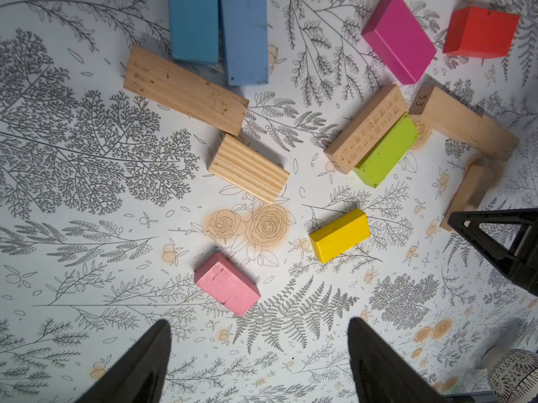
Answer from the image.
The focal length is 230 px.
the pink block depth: 20.1 centimeters
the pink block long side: 6.3 centimeters
